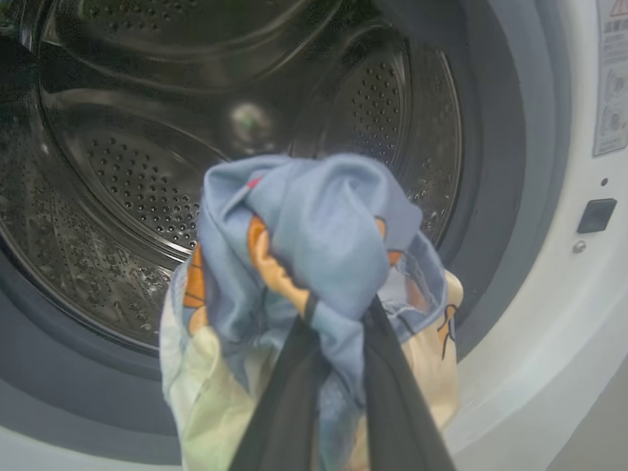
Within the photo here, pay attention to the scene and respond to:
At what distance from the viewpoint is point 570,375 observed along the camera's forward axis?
0.22m

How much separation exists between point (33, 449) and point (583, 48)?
1.125 ft

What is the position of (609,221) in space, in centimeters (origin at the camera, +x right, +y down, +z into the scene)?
(17.0, -0.9, 16.2)

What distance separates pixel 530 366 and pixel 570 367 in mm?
35

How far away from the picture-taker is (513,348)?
0.21 m

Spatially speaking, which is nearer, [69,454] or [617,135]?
[617,135]

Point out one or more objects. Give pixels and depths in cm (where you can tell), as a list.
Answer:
- washing machine (625, 275): 17.9 cm
- clothes (317, 261)
- steel drum (128, 171)

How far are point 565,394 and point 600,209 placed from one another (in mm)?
167

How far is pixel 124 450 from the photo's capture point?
20.2 centimetres

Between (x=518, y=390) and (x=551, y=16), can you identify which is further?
(x=518, y=390)

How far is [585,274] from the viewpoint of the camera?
0.587 ft

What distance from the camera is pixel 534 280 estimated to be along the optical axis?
0.18 meters

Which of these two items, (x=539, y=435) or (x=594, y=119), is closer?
(x=594, y=119)

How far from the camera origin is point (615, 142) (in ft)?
0.46

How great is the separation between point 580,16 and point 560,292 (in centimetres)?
15.4

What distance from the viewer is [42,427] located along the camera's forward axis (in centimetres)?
18.3

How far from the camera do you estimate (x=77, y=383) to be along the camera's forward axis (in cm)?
20.6

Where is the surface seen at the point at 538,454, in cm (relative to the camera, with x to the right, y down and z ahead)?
(20.7, 20.4, 25.6)
